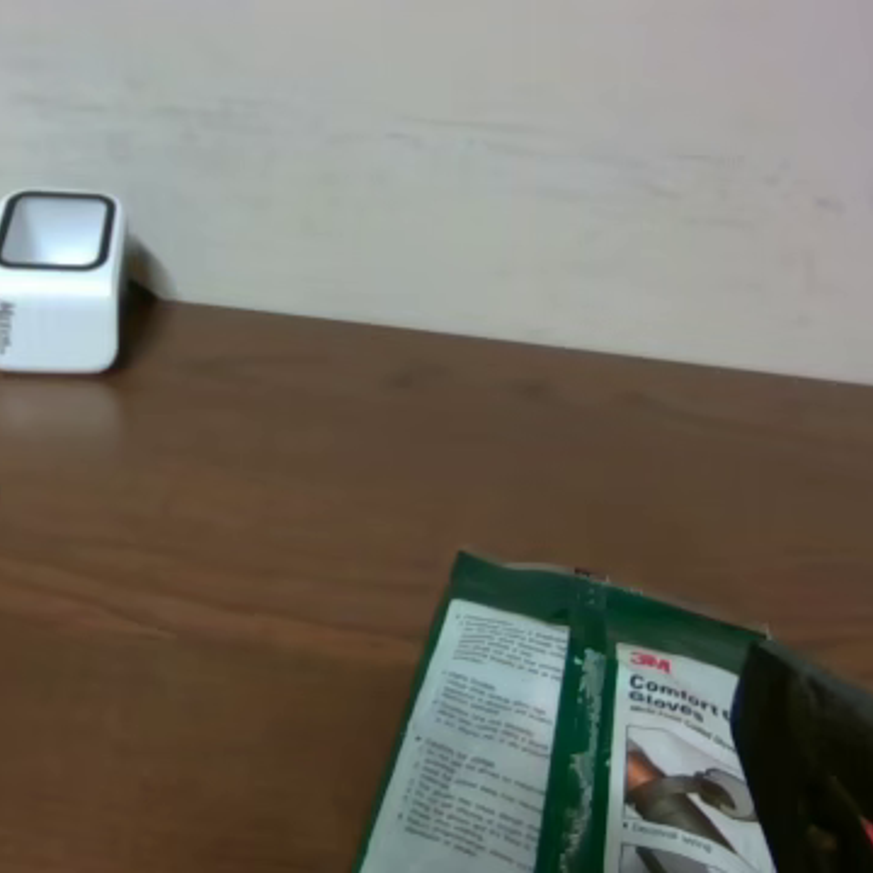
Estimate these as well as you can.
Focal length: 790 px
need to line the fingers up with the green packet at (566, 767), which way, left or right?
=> right
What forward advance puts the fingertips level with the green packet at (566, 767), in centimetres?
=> 12.4 cm
